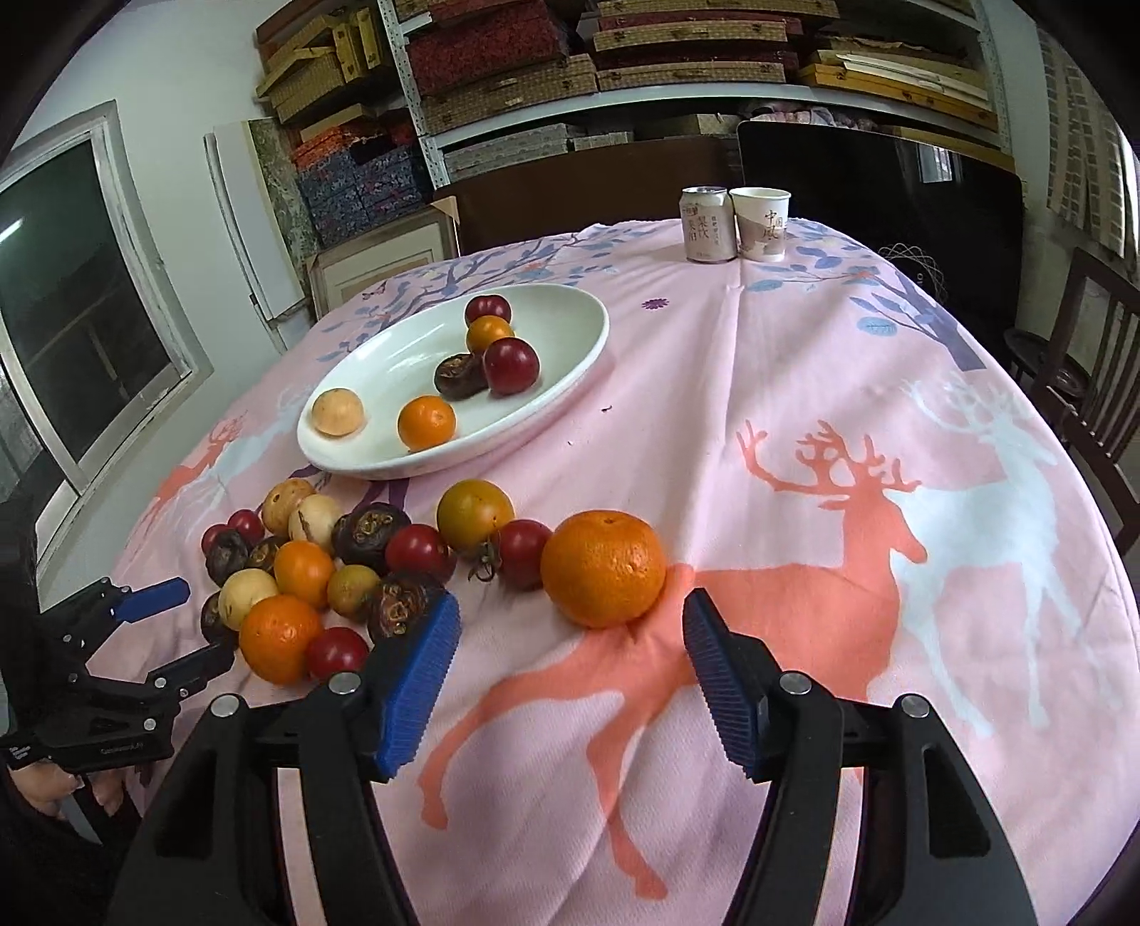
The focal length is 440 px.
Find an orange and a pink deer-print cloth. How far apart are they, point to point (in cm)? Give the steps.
Orange: pixel (604, 568), depth ≈ 15.1 cm
Pink deer-print cloth: pixel (853, 568), depth ≈ 15.4 cm
Difference across the image ≈ 10.6 cm
Depth difference = 15.4 - 15.1 = 0.3 cm
Total distance = √(difference across the image² + depth difference²) = √(10.6² + 0.3²) = 10.6 cm
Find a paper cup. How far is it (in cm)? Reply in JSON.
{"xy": [762, 223], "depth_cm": 39.4}
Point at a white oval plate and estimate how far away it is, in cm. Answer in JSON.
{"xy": [570, 342], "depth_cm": 32.3}
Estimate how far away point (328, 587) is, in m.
0.19
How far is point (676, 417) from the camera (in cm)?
25.1
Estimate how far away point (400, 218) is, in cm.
117.8
